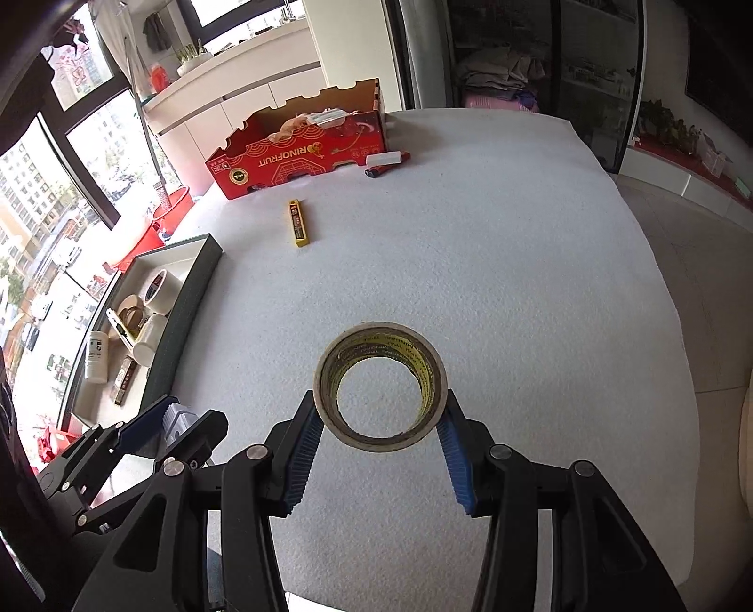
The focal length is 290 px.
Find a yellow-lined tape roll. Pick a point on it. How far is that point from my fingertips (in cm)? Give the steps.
Where the fingertips would meet: at (382, 402), depth ≈ 12.9 cm
Yellow-lined tape roll: at (393, 341), depth ≈ 11.1 cm
Forward = object depth - fingertip depth = 11.1 - 12.9 = -1.8 cm
Right of the fingertips ≈ 0.4 cm
Down from the fingertips ≈ -2.9 cm
Distance = √(forward² + right² + down²) = √((-1.8)² + 0.4² + (-2.9)²) = 3.4 cm
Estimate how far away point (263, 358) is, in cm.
25.2
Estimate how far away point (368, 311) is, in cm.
25.8
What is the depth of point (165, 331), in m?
0.252
